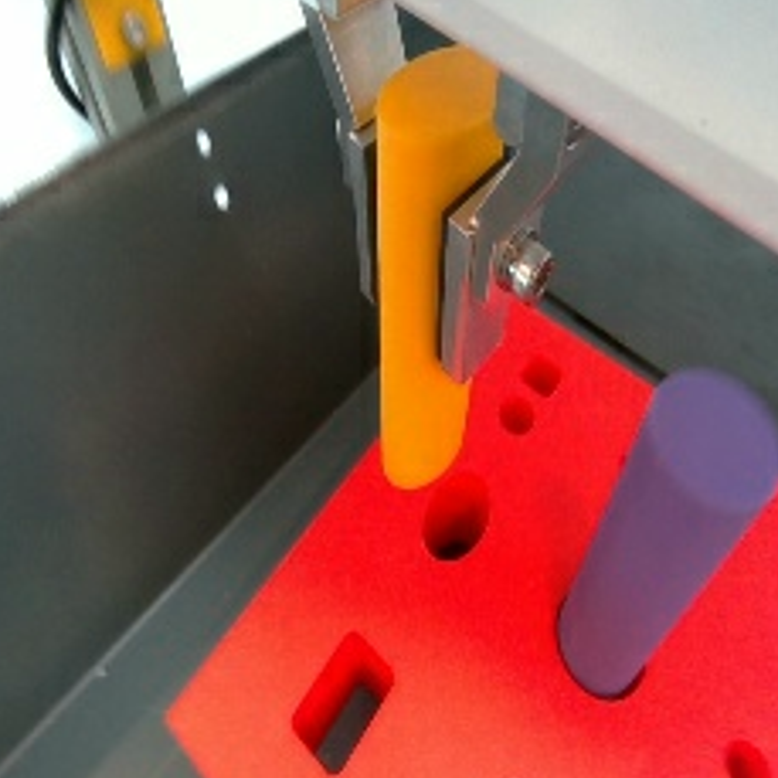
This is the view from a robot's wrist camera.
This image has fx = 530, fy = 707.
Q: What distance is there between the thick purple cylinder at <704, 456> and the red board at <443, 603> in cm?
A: 11.7 centimetres
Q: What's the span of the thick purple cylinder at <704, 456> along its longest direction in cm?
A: 10.4 centimetres
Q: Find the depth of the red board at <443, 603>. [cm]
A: 21.6 centimetres
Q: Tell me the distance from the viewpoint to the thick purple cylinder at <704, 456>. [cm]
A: 12.9 centimetres
